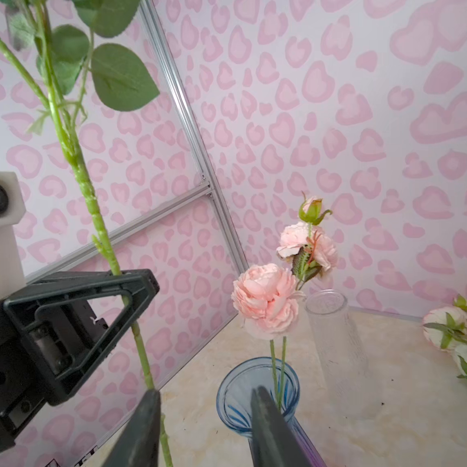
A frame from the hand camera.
Question: If the image were mirrored left to right before planning, on which side, left or right, would the vase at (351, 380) appear?
Answer: left

Question: If the photo were a map with north at the top, would the pale pink flower at (264, 295) be south of the vase?
Answer: no

Question: To hide the vase, which half of the photo should you cover, the left or right?
Answer: right

Question: Making a collage where they overlap and the real depth order is kept, which of the pale pink flower at (264, 295) or the vase goes behind?
Answer: the vase

Question: Towing the pale pink flower at (264, 295) and the vase away from the lens together, is the vase the trailing one?
Answer: no

